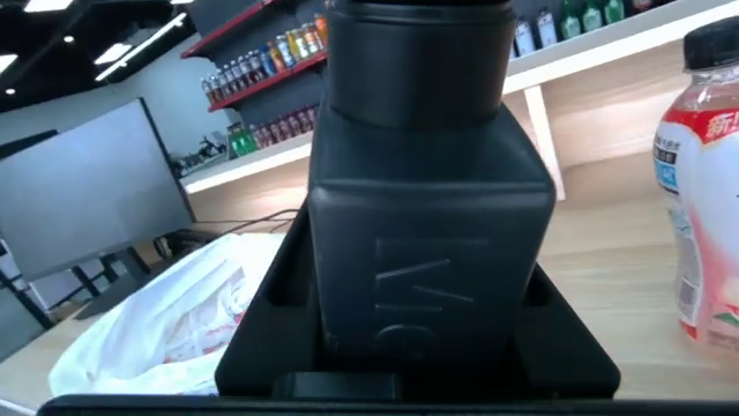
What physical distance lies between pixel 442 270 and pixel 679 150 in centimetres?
21.1

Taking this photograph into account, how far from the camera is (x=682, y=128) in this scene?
0.644 ft

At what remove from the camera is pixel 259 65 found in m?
2.248

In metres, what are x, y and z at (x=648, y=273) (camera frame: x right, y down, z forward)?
(0.254, 0.058, 0.343)

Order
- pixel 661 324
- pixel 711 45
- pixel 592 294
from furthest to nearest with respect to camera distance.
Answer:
pixel 592 294
pixel 661 324
pixel 711 45

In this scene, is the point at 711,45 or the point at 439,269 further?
the point at 711,45

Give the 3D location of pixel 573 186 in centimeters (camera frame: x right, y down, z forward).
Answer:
(28.0, -3.2, 51.7)

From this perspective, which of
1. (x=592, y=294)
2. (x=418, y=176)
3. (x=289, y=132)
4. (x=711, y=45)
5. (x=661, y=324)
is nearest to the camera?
(x=418, y=176)

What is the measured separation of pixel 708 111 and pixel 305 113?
2.169 metres

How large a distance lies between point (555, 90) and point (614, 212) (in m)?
0.189

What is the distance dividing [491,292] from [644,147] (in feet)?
1.911

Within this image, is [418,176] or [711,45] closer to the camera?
[418,176]

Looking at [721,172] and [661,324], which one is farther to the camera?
[661,324]

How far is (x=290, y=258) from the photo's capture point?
3.57 inches

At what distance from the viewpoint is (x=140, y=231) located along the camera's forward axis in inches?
33.06

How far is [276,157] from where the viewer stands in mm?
674

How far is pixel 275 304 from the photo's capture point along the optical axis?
0.080 m

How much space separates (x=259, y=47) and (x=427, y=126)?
247.9cm

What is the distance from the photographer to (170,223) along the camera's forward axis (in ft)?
2.691

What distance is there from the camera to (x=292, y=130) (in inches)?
90.23

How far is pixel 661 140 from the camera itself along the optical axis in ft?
0.693

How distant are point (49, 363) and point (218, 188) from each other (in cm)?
46.7

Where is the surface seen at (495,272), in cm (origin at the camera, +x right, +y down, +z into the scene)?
(2.1, 1.0, 6.1)
